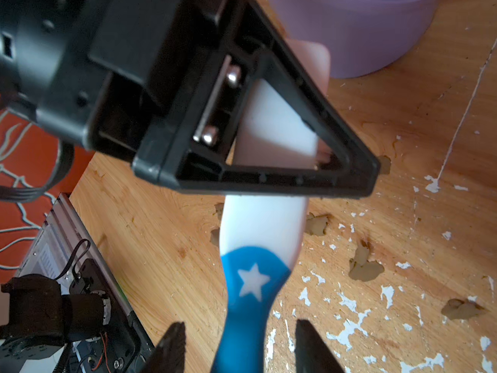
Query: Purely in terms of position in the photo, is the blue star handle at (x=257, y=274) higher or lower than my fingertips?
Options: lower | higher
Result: higher
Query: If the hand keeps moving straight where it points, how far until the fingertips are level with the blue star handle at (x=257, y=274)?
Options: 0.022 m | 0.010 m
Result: 0.010 m
